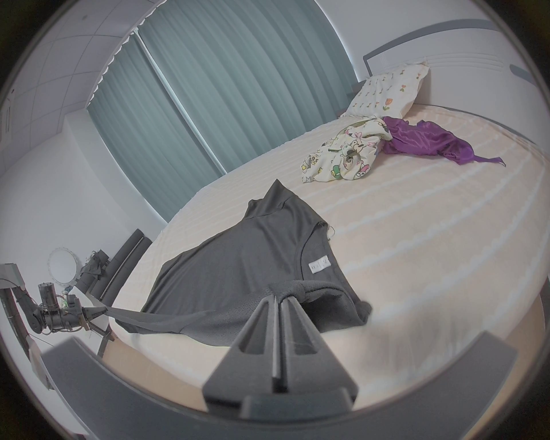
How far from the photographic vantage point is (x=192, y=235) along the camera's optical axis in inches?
23.54

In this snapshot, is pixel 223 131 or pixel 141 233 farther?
pixel 141 233

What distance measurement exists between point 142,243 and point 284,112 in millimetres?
2606

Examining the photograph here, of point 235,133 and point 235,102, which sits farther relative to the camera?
point 235,133

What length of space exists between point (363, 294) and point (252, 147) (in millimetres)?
1701

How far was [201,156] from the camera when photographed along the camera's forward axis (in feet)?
5.278

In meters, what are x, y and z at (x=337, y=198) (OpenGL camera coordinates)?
(0.142, 0.048, -0.321)

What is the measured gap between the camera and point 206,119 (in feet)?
4.407

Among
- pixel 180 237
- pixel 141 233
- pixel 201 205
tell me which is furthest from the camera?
pixel 141 233

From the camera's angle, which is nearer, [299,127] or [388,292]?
[388,292]

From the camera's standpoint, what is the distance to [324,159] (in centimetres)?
39.6

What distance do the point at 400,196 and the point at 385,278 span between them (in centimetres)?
17.4

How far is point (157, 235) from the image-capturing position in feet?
6.787

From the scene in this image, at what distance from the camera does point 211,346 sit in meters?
0.184

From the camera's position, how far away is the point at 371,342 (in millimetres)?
113

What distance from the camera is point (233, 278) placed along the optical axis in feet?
0.919

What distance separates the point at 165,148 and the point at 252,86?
129.6 cm

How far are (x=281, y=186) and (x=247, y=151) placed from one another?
1376 mm

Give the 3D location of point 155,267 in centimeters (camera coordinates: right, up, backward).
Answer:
(-55.7, -21.8, -56.0)

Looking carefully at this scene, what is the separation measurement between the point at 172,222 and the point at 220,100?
1.297 meters

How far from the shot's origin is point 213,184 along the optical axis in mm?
1362

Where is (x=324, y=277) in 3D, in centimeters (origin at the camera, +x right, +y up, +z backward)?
(7.3, -8.3, -20.1)

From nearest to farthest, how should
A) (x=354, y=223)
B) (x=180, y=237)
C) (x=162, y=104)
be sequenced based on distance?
1. (x=354, y=223)
2. (x=180, y=237)
3. (x=162, y=104)
